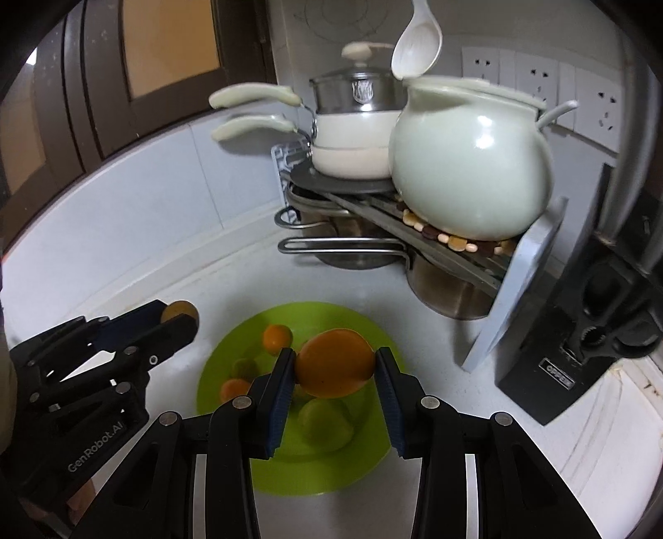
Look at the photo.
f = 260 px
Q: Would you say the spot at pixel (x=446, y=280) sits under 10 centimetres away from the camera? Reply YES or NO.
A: NO
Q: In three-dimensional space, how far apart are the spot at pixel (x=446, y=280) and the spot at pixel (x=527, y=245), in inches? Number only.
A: 5.6
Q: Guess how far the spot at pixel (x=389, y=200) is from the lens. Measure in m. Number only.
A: 0.261
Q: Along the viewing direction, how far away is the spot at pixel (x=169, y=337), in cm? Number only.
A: 11.4
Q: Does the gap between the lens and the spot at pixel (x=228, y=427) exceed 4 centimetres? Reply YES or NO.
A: YES
